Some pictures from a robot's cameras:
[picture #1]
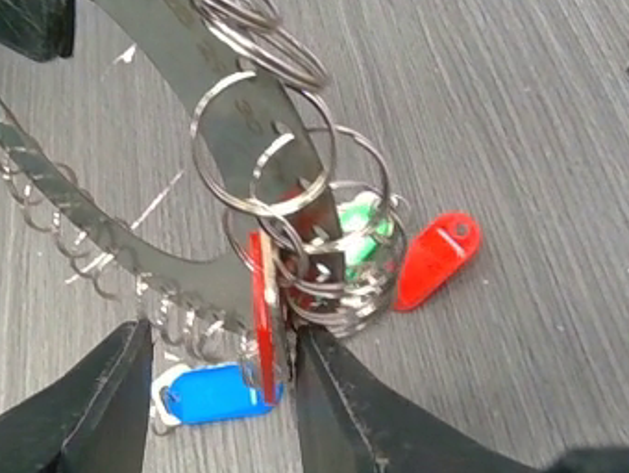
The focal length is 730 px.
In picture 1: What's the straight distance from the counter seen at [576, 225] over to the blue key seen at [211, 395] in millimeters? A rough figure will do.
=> Approximately 162 mm
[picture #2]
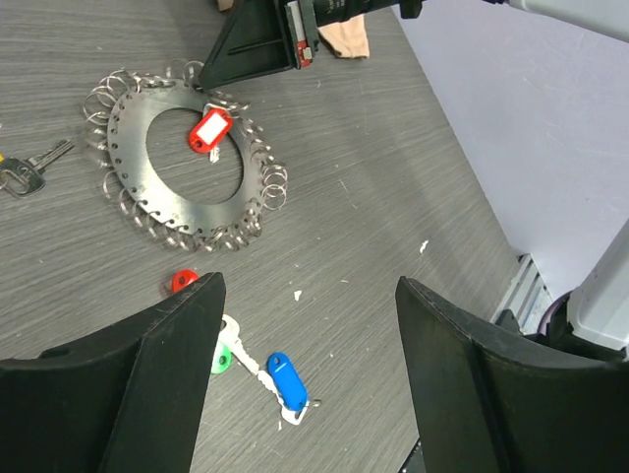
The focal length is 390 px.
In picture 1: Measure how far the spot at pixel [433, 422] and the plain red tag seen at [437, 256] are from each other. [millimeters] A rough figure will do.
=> Approximately 208 mm
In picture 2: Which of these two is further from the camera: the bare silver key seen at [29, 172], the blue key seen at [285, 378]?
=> The blue key
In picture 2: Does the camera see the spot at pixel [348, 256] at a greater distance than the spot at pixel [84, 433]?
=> Yep
